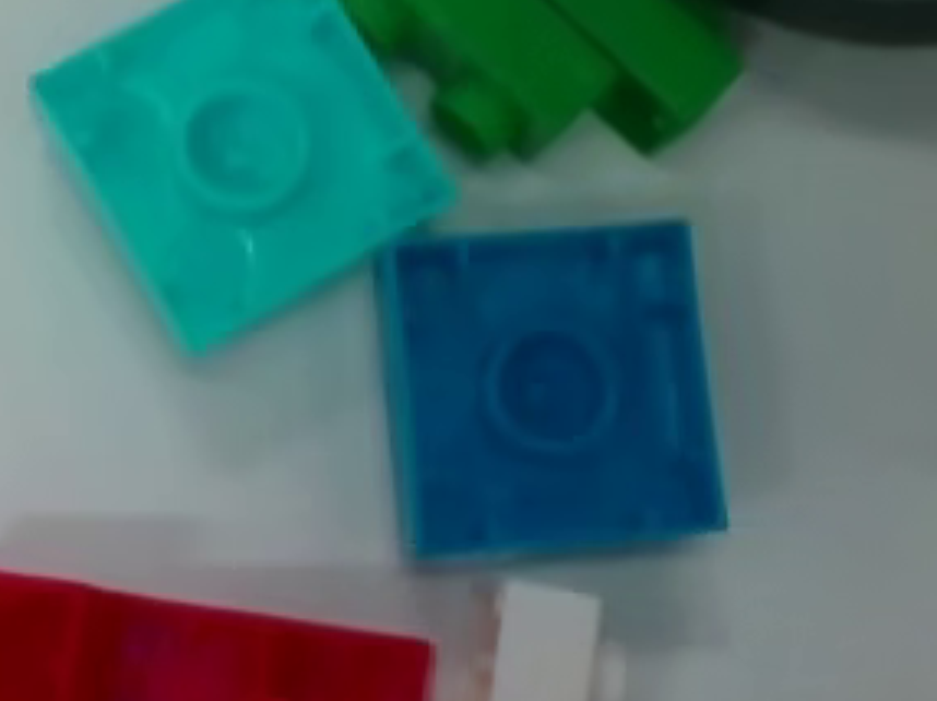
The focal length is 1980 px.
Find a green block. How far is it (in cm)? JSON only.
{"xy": [522, 4], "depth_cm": 20.0}
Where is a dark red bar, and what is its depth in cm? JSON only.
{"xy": [158, 679], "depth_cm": 18.4}
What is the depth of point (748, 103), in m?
0.216
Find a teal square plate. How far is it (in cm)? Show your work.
Pixel: (237, 135)
Opposite edges: (164, 7), (324, 282)
Span in the image = sqrt((324 - 164)^2 + (282 - 7)^2) = 318 px
True span ≈ 3.2 cm
Depth = focal length * true span / span in the image = 1980 * 3.2 / 318 = 19.9 cm
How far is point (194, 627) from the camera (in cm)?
18.6
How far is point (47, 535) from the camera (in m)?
0.195
